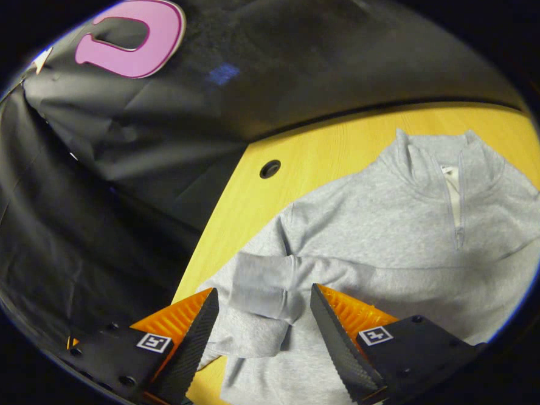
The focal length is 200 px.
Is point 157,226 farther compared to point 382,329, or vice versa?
point 157,226

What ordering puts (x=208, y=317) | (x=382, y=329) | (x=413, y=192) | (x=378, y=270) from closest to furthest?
(x=382, y=329) → (x=208, y=317) → (x=378, y=270) → (x=413, y=192)

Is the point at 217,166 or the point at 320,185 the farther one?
the point at 217,166

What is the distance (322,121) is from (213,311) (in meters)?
0.435

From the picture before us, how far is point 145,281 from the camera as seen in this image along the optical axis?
0.603m

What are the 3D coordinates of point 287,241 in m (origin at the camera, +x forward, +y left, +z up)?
(0.267, -0.025, -0.062)

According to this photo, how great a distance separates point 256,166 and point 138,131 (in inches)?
13.62

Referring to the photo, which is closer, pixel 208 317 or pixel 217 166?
pixel 208 317

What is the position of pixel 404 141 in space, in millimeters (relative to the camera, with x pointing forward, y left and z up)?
(216, -193, 99)

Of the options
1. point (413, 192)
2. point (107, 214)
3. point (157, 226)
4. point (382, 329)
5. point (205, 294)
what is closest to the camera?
point (382, 329)

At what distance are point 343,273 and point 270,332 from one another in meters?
0.111

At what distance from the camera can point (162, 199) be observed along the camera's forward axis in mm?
607

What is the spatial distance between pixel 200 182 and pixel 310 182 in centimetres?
38.2

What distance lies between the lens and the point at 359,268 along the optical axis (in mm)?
175

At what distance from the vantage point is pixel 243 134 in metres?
0.451

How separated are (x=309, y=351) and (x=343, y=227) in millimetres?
180

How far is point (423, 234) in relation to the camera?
0.161 metres

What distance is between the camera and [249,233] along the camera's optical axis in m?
0.345

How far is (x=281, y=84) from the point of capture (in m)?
0.301

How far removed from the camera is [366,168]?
24.9cm

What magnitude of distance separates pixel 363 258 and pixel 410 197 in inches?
3.98

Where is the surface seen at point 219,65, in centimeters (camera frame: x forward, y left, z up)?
(26.1, 8.7, 28.5)

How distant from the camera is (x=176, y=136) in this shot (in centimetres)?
44.5
